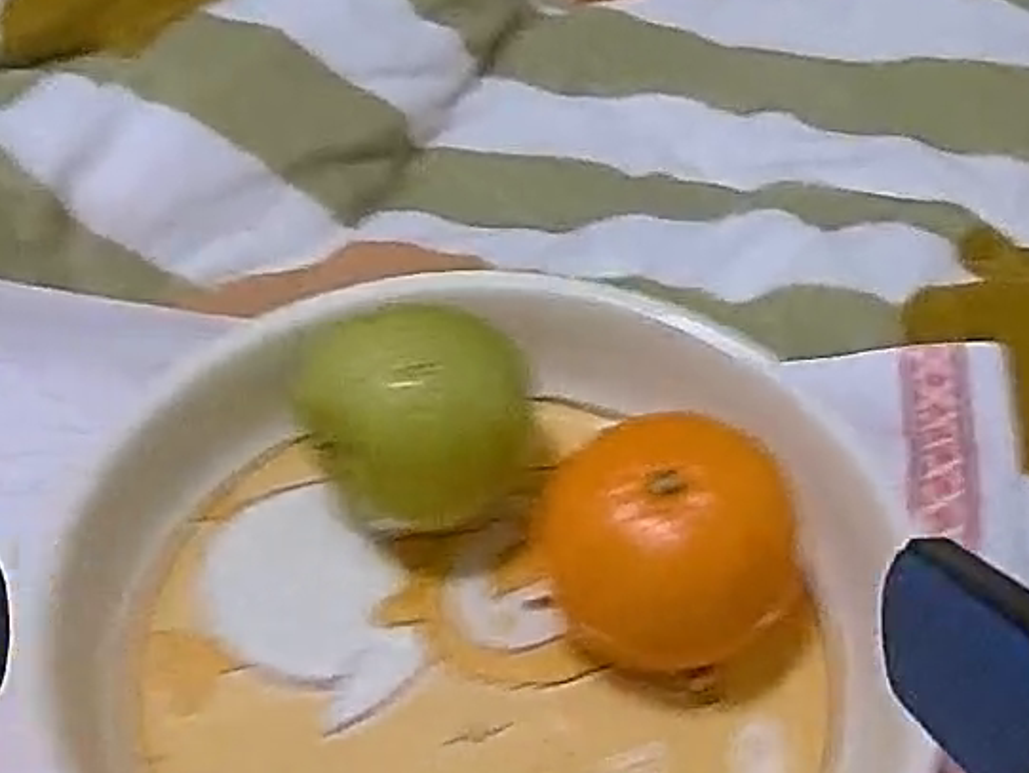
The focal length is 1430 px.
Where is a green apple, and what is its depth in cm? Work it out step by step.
Position in the image: (415, 416)
Opposite edges: (396, 304), (436, 542)
Size in pixels = √((436 − 396)² + (542 − 304)²) = 241 px
True size ≈ 5.6 cm
Distance from the camera = focal length × true size ÷ size in pixels = 1430 × 5.6 ÷ 241 = 33.2 cm
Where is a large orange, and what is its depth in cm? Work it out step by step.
Position in the image: (666, 513)
Opposite edges: (617, 423), (725, 673)
Size in pixels = √((725 − 617)² + (673 − 423)²) = 272 px
True size ≈ 6.0 cm
Distance from the camera = focal length × true size ÷ size in pixels = 1430 × 6.0 ÷ 272 = 31.5 cm
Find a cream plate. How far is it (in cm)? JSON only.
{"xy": [111, 532], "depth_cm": 32.0}
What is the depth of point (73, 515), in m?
0.311
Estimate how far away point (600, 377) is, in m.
0.362
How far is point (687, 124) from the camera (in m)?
0.762
